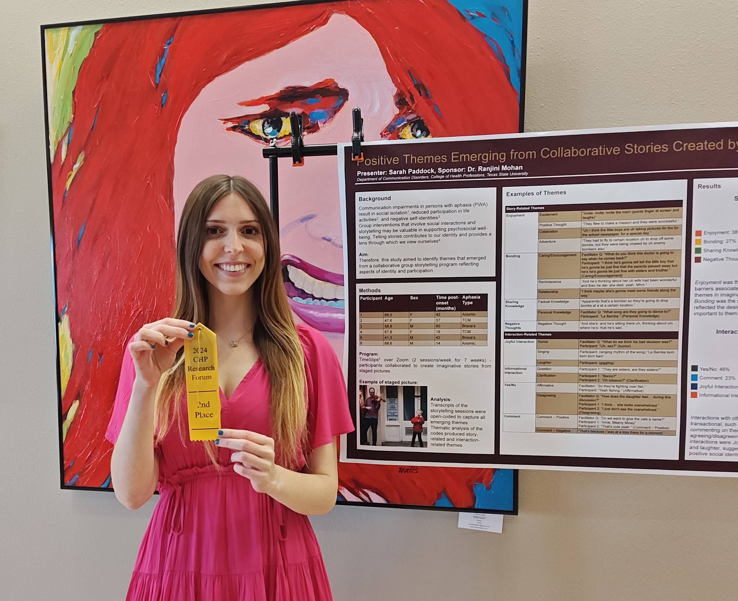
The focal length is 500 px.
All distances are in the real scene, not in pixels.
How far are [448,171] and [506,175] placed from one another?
12 centimetres

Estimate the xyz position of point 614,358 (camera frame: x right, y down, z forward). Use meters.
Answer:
(0.51, 0.12, 1.03)

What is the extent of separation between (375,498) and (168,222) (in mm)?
870

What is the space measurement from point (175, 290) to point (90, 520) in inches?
29.7

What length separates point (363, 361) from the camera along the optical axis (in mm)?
1109

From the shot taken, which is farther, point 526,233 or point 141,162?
point 141,162

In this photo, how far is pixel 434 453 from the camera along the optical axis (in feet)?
3.57

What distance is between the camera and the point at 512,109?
114 cm

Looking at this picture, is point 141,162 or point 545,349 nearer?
point 545,349

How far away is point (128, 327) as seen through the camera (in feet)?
4.28

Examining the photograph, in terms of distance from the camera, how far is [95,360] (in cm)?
133

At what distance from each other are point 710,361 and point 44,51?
1758 mm

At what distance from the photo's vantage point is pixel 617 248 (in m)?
1.03

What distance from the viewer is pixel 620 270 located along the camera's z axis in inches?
40.3

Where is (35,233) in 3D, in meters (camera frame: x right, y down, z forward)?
(-0.92, -0.18, 1.38)

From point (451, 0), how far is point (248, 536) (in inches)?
48.6

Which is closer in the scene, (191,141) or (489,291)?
(489,291)

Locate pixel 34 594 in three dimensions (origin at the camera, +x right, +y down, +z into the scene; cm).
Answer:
(-96, 85, 144)

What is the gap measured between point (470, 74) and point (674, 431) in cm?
89

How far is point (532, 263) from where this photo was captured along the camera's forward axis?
105 cm

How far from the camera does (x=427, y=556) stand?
4.12ft
